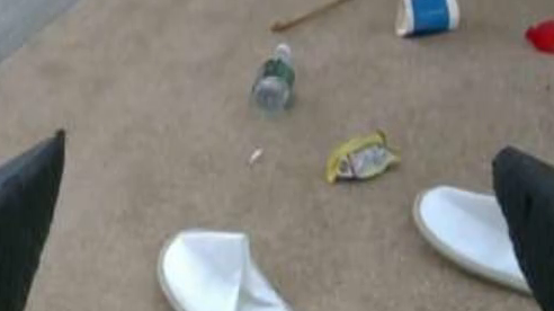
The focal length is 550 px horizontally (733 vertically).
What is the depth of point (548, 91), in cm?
90.5
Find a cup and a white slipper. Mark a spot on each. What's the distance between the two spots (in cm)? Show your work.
Cup: at (428, 10), depth ≈ 106.6 cm
White slipper: at (214, 284), depth ≈ 63.4 cm
Offset across the image ≈ 51.9 cm
Depth offset = 106.6 − 63.4 = 43.2 cm
Total distance = √(offset across the image² + depth offset²) = √(51.9² + 43.2²) = 67.5 cm
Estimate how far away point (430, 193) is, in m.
0.706
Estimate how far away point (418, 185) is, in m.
0.768
